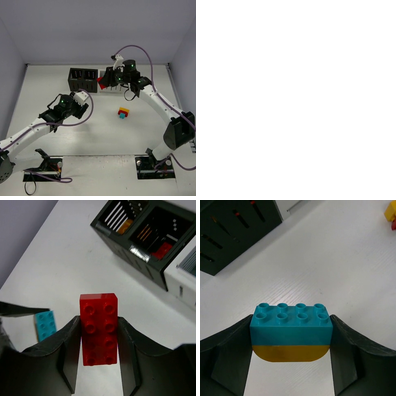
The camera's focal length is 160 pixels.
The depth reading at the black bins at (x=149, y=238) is 33.6 centimetres.
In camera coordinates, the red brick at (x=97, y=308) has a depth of 13.3 centimetres.
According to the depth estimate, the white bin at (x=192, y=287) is 22.3 centimetres from the camera.
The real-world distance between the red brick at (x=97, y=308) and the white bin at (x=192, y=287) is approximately 16.2 centimetres.
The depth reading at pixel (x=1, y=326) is 28.5 centimetres.
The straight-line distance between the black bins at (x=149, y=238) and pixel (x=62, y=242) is 32.9 centimetres.
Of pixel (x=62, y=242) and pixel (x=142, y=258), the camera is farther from pixel (x=62, y=242).
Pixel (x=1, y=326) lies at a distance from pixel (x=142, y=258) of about 27.3 centimetres.
